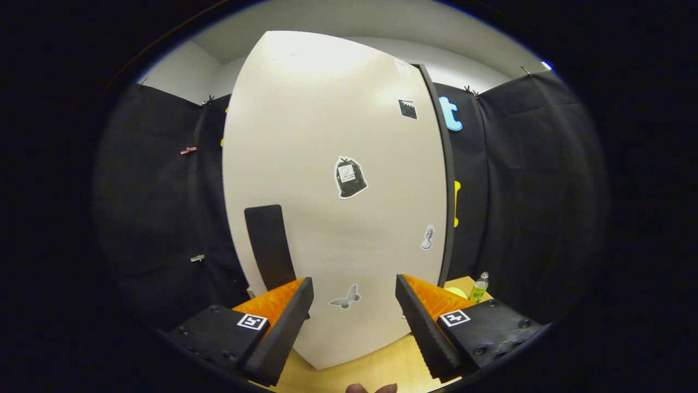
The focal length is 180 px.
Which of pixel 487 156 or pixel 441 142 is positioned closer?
pixel 441 142

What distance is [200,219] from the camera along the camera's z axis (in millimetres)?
701

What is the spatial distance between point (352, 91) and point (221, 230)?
3.042ft

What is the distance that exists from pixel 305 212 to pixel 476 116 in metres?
1.231

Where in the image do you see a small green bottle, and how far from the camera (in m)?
(479, 287), 0.458 m

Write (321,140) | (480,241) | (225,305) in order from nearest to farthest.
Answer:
1. (321,140)
2. (225,305)
3. (480,241)

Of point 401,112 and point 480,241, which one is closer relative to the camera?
point 401,112

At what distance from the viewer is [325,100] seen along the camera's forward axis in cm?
25.6

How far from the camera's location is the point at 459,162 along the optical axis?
870 millimetres

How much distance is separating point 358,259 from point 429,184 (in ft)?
0.645

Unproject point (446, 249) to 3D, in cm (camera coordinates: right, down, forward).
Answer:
(18.9, 10.7, 31.7)

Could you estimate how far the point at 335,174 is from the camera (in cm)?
27.1

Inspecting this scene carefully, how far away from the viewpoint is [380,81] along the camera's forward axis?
269mm

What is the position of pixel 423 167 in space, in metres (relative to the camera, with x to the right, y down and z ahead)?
(0.124, -0.074, 0.295)

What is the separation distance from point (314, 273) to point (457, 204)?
92.4 centimetres

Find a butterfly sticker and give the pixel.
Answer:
(346, 301)

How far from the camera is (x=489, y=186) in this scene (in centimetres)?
87.4

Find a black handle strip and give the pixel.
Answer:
(270, 245)

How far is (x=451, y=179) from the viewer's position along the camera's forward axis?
0.297 m

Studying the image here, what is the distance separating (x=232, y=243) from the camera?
758 mm

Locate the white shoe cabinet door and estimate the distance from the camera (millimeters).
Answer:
(332, 180), 270 millimeters
